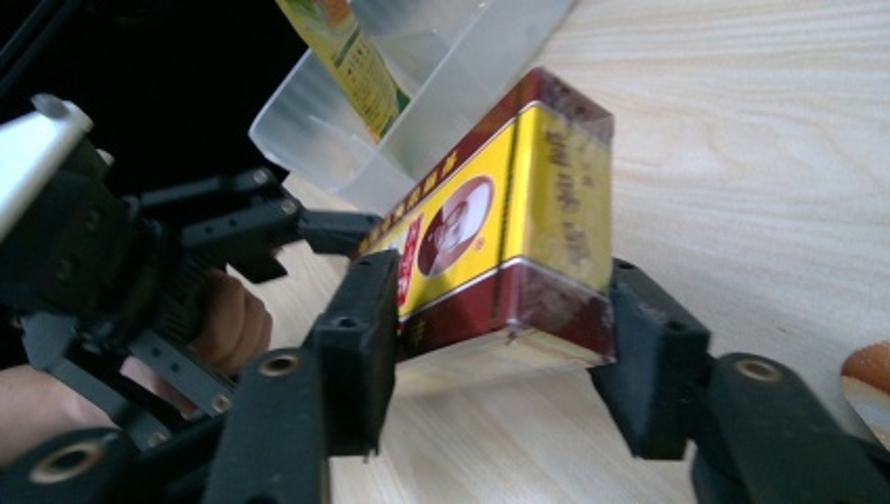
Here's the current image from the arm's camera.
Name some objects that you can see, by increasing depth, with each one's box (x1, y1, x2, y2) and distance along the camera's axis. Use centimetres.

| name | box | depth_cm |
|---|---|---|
| yellow green packet | [277, 0, 409, 141] | 26.6 |
| clear plastic container | [250, 0, 573, 214] | 27.1 |

